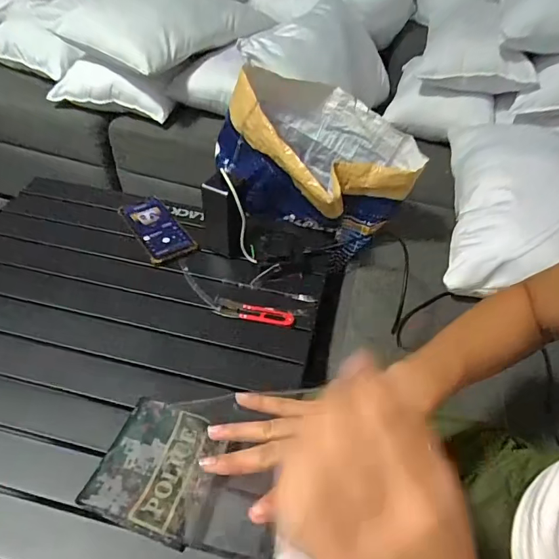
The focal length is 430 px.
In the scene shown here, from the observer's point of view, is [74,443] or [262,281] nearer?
[74,443]

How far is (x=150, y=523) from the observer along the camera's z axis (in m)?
0.42

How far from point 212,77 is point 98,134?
36.0 centimetres

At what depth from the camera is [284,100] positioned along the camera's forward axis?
2.464ft

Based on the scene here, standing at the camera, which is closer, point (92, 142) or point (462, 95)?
point (462, 95)

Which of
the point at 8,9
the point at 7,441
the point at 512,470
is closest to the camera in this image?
the point at 512,470

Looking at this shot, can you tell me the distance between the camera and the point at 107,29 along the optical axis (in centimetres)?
106.0

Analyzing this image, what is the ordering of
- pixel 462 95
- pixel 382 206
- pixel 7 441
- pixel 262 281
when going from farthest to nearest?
pixel 462 95, pixel 382 206, pixel 262 281, pixel 7 441

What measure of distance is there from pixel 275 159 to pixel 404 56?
857 millimetres

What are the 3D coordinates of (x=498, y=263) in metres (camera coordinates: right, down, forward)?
(0.351, -0.026, 0.690)

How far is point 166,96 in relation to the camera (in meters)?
1.07

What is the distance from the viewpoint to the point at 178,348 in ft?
1.91

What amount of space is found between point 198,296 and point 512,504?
1.519 feet

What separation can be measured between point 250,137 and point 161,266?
25.1 cm

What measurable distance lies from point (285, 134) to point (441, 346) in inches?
22.14

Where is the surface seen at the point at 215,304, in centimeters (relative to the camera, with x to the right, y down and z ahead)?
(-9.6, 3.7, 64.7)

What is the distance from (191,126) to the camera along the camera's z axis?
3.572 ft

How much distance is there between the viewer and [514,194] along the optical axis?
2.476 feet

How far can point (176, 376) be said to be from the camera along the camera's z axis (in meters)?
0.56

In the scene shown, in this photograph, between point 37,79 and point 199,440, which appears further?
point 37,79

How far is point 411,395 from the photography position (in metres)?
0.33

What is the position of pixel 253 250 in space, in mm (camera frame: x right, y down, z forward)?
(-41, -45, 678)

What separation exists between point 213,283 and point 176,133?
22.59 inches
